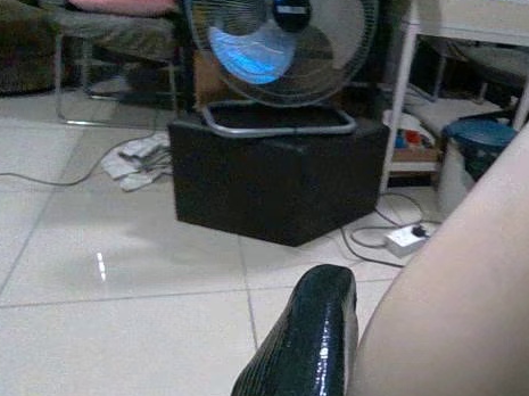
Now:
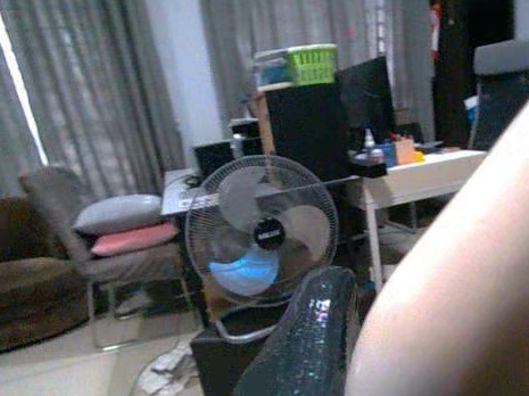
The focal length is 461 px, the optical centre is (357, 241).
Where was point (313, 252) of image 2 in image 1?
[336, 57]
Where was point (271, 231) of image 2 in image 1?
[295, 6]
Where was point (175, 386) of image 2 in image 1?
[143, 177]
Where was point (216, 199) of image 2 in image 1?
out of view
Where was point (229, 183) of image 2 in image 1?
out of view
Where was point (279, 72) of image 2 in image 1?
out of view
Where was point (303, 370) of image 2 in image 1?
on the gripper
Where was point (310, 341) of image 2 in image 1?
on the gripper
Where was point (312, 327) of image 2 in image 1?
on the gripper
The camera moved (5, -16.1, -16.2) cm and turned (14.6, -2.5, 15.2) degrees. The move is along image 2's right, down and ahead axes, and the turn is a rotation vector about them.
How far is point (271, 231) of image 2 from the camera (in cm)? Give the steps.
In image 1: (295, 6)
Lens distortion: small
Without the rotation = (295, 6) rotated by (-14.6, 2.5, -15.2) degrees = (280, 158)
Disparity in y = 158 − 231 = -73 px
Pixels from centre = 158 − 241 = -83 px
Depth = (focal length × move down − pixels from centre × move ahead) ÷ disparity = (461 × (-16.1) − (-83) × (-16.2)) ÷ (-73) = (-7422.1 − 1344.6) ÷ (-73) = -8766.7 ÷ (-73) = 120.1 cm
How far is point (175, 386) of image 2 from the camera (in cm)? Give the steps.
In image 1: (143, 177)
Lens distortion: small
Without the rotation = (143, 177) rotated by (-14.6, 2.5, -15.2) degrees = (171, 349)
Disparity in y = 349 − 386 = -37 px
Pixels from centre = 349 − 241 = 108 px
Depth = (focal length × move down − pixels from centre × move ahead) ÷ disparity = (461 × (-16.1) − 108 × (-16.2)) ÷ (-37) = (-7422.1 − (-1749.6)) ÷ (-37) = -5672.5 ÷ (-37) = 153.3 cm
